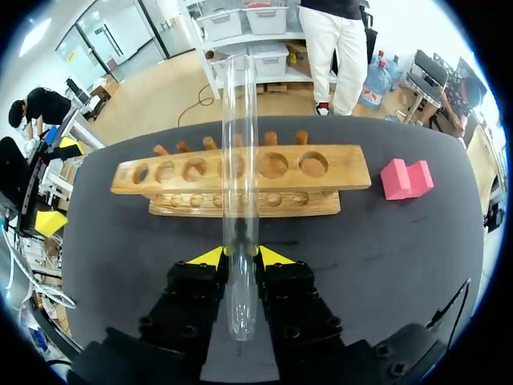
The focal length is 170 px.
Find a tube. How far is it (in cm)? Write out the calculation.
Location: (239, 166)
Edge pixels: (223, 198), (257, 197)
Apparent span = sqrt((257 - 223)**2 + (198 - 197)**2) = 34 px
Physical span ~ 2.0 cm
Depth = focal length * physical span / apparent span = 170 * 2.0 / 34 = 10.0 cm
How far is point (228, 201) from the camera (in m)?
0.095
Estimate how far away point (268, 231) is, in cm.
18.4
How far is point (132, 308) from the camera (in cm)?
16.0
